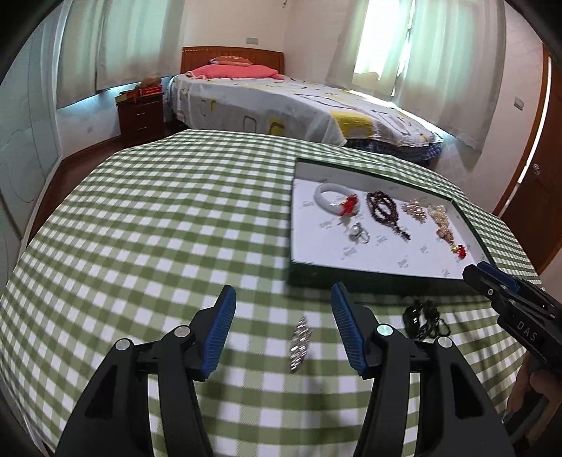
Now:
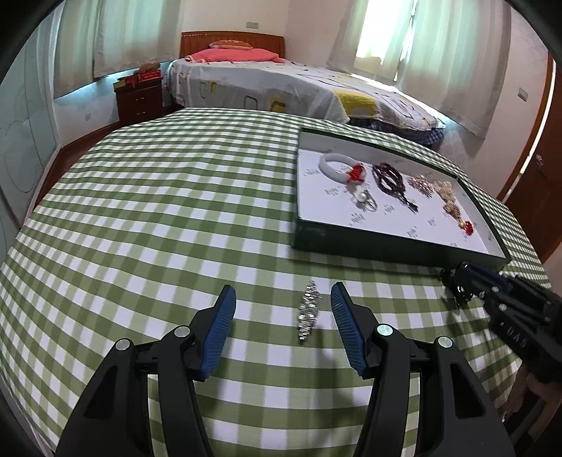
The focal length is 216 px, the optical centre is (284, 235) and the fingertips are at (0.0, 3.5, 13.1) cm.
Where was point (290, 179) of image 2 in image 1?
[286, 212]
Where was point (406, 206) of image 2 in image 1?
[398, 235]
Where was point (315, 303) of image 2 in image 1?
[306, 336]
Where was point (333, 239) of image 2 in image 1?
[325, 276]
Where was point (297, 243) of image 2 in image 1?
[291, 279]
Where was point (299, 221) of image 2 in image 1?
[292, 262]
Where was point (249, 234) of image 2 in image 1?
[246, 270]
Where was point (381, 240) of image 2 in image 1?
[371, 276]
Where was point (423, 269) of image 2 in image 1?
[412, 300]
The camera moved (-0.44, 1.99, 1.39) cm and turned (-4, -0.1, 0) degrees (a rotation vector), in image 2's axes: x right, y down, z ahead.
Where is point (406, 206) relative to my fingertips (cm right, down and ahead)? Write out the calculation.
Same point in image 1: (398, 235)
Lens distortion: too large to triangulate
Depth by eye ≈ 25.9 cm
Right of the camera ≈ 16.7 cm
Down from the camera ≈ -4.0 cm
Offset = (right, down, depth) − fingertips = (16.7, -4.0, 25.9) − (0.0, 3.5, 13.1) = (16.7, -7.5, 12.8) cm
Between the fingers? no
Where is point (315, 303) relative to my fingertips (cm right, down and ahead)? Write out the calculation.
Same point in image 1: (306, 336)
Lens distortion: too large to triangulate
Depth by eye ≈ 14.8 cm
Right of the camera ≈ 2.2 cm
Down from the camera ≈ 4.9 cm
Offset = (right, down, depth) − fingertips = (2.2, 4.9, 14.8) − (0.0, 3.5, 13.1) = (2.2, 1.4, 1.7) cm
Between the fingers? maybe
